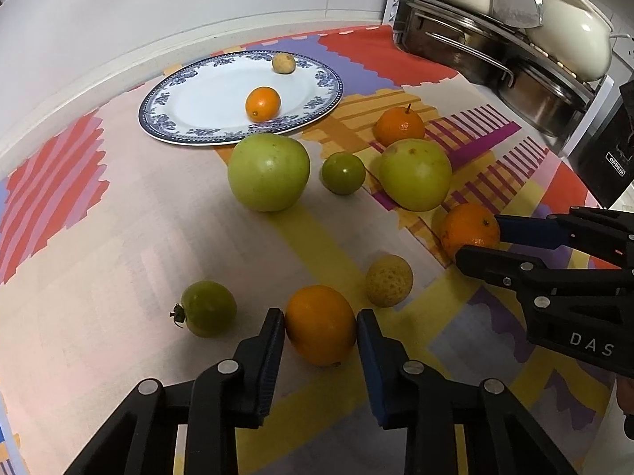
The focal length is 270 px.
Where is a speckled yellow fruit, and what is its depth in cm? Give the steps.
Pixel: (389, 280)
Edges: (389, 254), (389, 307)
Span in pixels = 307 - 254 = 53 px
True span: about 2.8 cm
Depth = focal length * true span / span in pixels = 270 * 2.8 / 53 = 14.3 cm
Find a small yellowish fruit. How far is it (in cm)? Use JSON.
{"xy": [283, 63], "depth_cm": 26.3}
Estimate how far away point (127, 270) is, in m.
0.143
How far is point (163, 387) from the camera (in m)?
0.065
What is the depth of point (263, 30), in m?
0.300
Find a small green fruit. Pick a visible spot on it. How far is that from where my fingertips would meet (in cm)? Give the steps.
Where the fingertips would meet: at (319, 319), depth: about 13.1 cm
Small green fruit: at (343, 173), depth: about 17.1 cm
Ahead = object depth - fingertip depth = 17.1 - 13.1 = 4.0 cm
Right of the fingertips: about 1.5 cm
Down from the fingertips: about -8.3 cm
Distance = sqrt(ahead^2 + right^2 + down^2) = sqrt(4.0^2 + 1.5^2 + (-8.3)^2) = 9.3 cm
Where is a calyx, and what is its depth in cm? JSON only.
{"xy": [179, 314], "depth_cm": 11.4}
